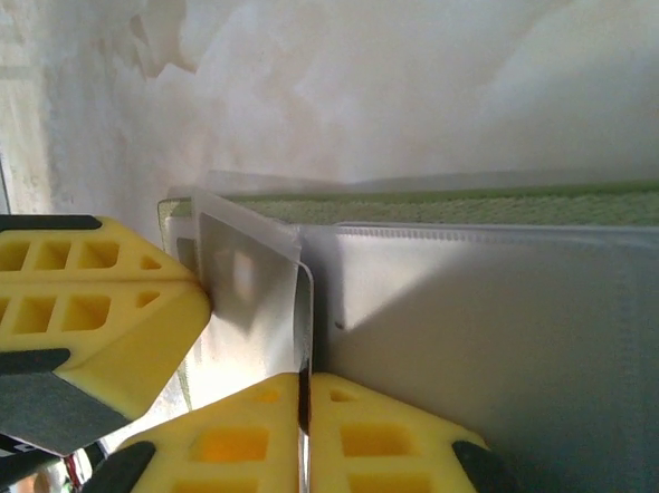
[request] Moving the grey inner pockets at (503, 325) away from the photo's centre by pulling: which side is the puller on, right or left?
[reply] right
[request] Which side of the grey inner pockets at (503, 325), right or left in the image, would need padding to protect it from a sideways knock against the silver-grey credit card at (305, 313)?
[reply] left
